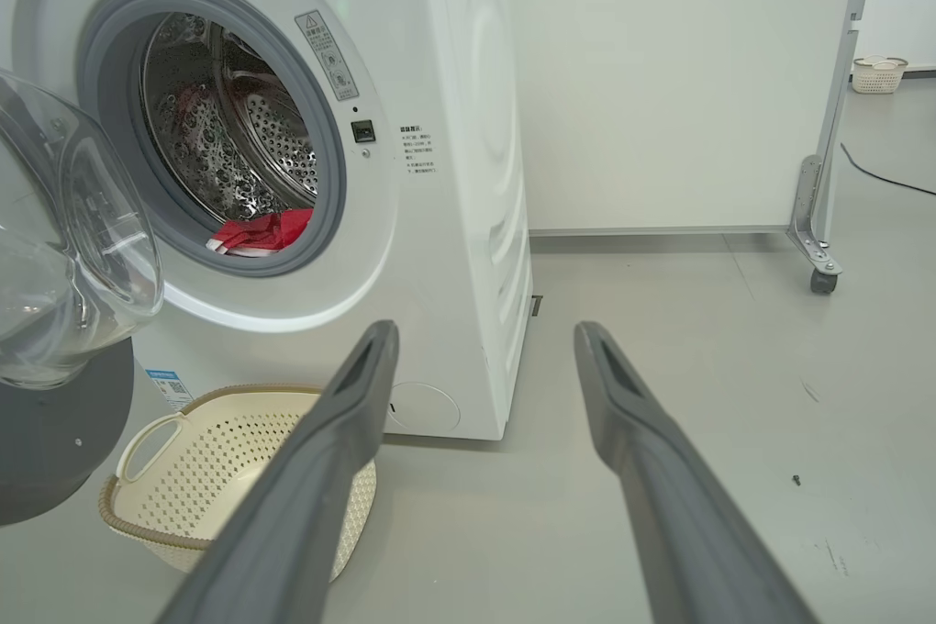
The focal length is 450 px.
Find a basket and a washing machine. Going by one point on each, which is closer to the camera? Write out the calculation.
Basket: at (168, 506), depth ≈ 54.2 cm
Washing machine: at (380, 93), depth ≈ 39.2 cm
Depths: 39.2 < 54.2
Closer: washing machine
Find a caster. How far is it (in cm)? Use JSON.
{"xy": [820, 281], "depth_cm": 77.9}
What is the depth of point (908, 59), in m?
1.940
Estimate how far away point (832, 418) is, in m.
0.566
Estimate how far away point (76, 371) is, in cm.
36.8
